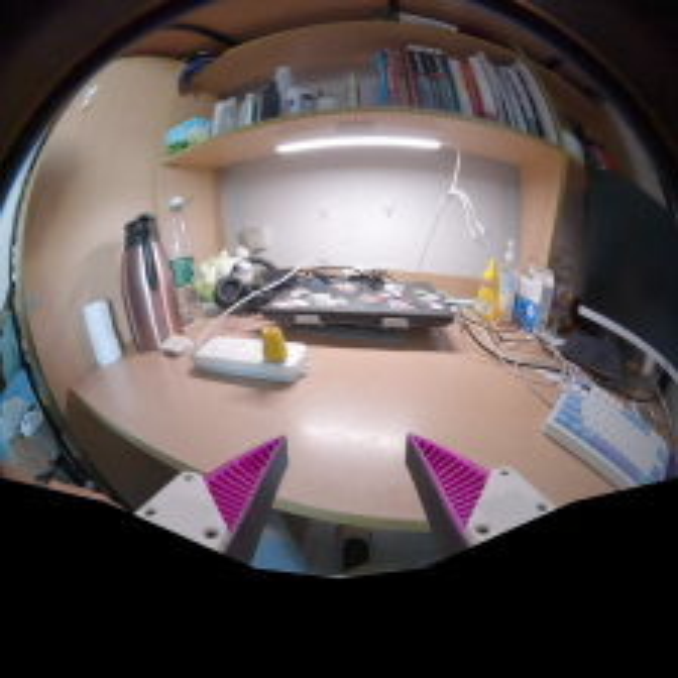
Can you tell me whether the wooden desk at 379,404 or point 473,452 is closer to the camera?
Answer:
Point 473,452.
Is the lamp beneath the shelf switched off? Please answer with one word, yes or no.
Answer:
No
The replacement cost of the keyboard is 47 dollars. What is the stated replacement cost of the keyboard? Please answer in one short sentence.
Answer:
The replacement cost of the keyboard is 47 dollars.
What depth would a depth sensor at the camera report for the yellow charger at 276,343 (mm)?
Answer:
Depth: 346 mm.
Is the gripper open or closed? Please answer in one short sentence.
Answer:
The gripper is open.
the steel flask at 146,289 further than 1000 mm from cam
Yes or no?
Answer:
No.
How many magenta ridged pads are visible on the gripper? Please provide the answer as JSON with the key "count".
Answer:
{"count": 2}
